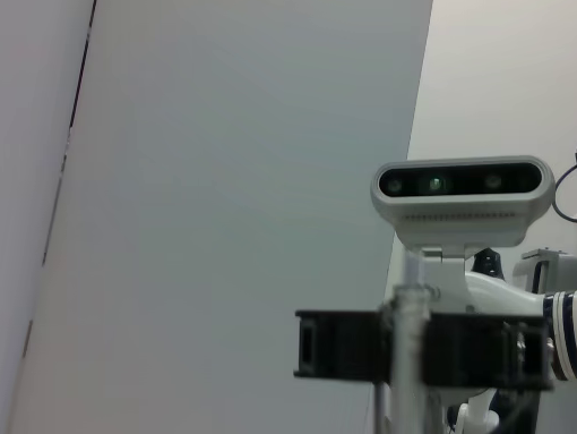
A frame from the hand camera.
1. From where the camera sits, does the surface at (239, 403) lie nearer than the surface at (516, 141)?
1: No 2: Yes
2
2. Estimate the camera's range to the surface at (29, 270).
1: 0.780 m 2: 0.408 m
1
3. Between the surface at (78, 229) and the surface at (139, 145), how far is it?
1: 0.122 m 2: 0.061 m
1
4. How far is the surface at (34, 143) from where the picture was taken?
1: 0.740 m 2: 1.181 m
1
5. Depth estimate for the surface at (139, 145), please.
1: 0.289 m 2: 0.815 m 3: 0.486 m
2
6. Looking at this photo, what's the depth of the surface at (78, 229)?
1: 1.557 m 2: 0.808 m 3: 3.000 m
2
